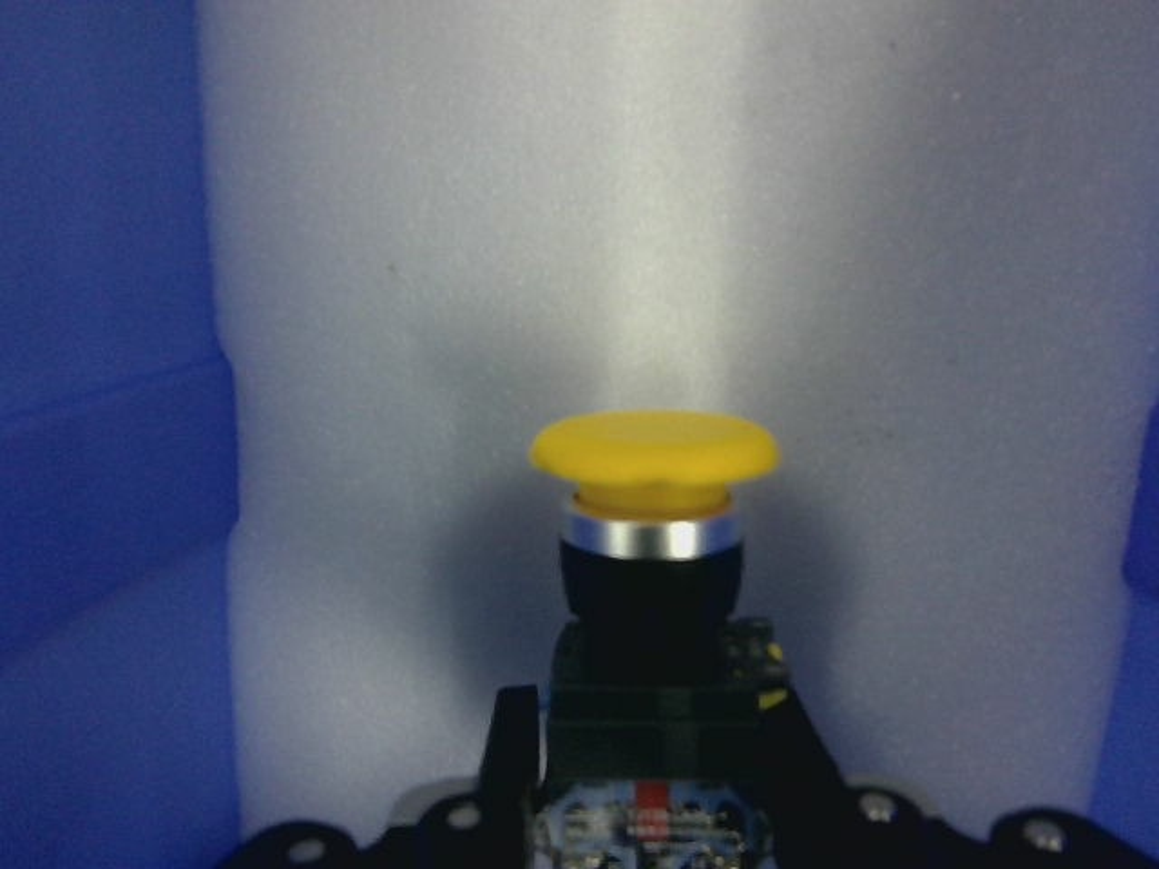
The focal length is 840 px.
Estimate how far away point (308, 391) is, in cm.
17.2
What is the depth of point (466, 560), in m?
0.177
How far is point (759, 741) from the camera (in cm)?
12.7
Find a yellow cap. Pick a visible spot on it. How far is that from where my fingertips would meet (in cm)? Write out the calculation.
Where the fingertips would meet: pixel (645, 737), depth ≈ 16.0 cm
Yellow cap: pixel (638, 462), depth ≈ 13.8 cm
Forward = object depth - fingertip depth = 13.8 - 16.0 = -2.2 cm
Right of the fingertips ≈ -0.3 cm
Down from the fingertips ≈ -5.3 cm
Straight-line distance = √(forward² + right² + down²) = √((-2.2)² + (-0.3)² + (-5.3)²) = 5.7 cm
